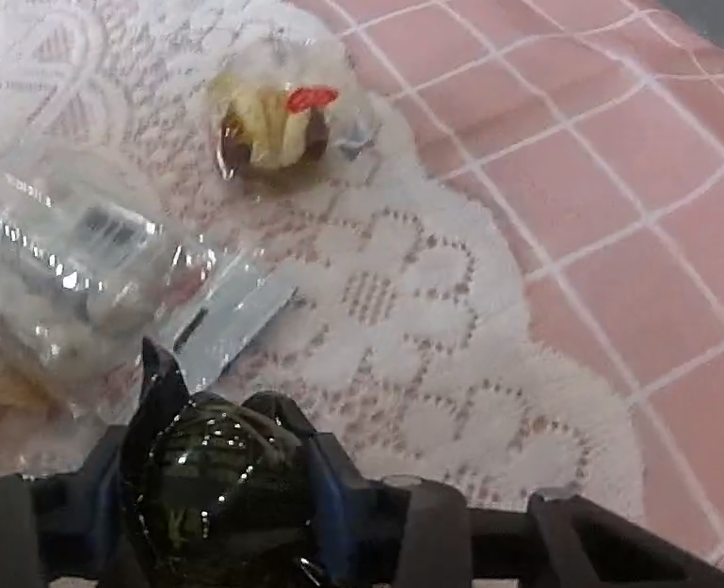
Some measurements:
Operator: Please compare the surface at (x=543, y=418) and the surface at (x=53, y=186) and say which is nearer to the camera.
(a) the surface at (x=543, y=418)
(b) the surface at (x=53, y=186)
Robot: a
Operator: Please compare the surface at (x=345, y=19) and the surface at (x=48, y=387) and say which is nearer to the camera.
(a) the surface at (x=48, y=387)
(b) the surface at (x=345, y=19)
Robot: a
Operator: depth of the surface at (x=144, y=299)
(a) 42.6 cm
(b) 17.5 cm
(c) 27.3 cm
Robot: b
